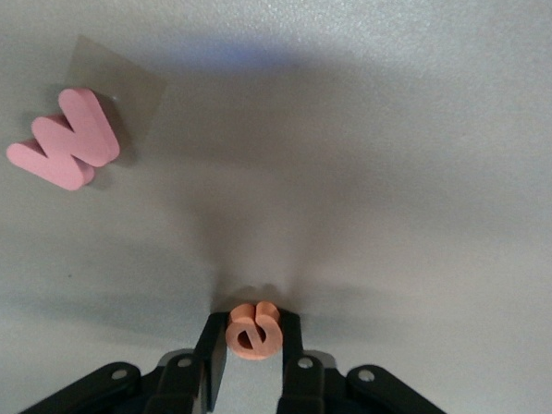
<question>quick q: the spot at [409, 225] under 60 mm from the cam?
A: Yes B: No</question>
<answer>B</answer>
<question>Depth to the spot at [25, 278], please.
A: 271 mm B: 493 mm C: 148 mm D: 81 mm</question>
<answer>C</answer>
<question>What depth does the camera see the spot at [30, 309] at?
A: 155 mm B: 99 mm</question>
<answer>A</answer>
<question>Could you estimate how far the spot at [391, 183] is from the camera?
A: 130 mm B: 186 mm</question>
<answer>A</answer>
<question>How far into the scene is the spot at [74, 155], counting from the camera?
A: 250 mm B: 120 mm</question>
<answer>B</answer>
